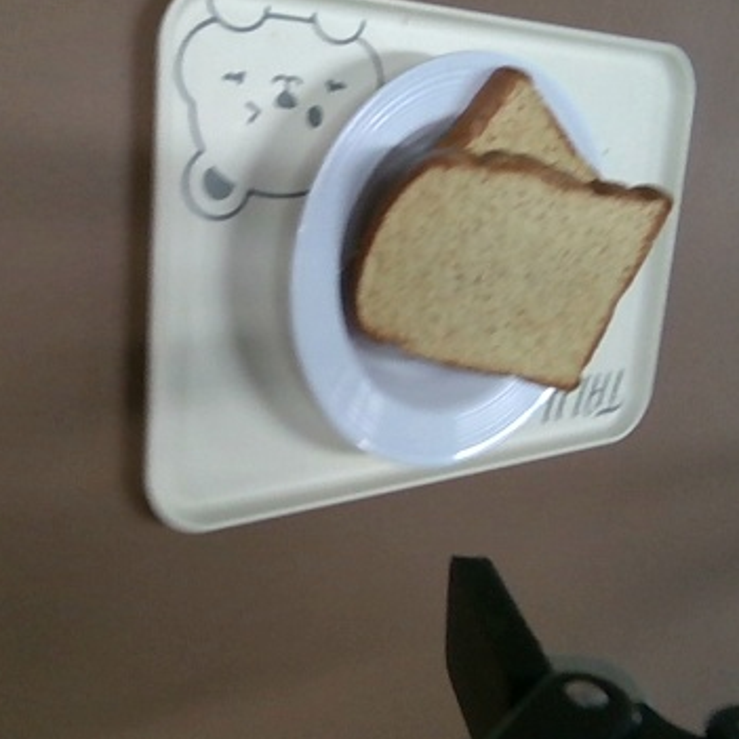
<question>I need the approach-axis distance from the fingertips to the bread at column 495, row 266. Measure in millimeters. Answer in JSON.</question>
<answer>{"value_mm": 242}</answer>
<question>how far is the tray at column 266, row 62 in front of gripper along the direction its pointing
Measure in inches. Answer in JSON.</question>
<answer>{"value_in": 9.5}</answer>
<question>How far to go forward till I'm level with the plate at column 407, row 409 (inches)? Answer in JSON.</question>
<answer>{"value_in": 11.3}</answer>
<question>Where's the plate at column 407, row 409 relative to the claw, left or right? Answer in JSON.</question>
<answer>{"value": "right"}</answer>
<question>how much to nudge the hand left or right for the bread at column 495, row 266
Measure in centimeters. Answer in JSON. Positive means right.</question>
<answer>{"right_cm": 12.5}</answer>
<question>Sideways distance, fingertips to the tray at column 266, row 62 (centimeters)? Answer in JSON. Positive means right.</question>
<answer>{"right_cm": 1.2}</answer>
